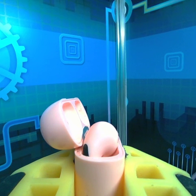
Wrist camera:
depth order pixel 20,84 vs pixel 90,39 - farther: Pixel 90,39.
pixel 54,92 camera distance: 60 centimetres.
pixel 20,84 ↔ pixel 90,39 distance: 35 centimetres.
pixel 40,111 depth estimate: 57 centimetres.
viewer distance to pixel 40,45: 55 centimetres.
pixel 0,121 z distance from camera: 49 centimetres.
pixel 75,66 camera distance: 66 centimetres.
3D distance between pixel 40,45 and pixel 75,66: 16 centimetres.
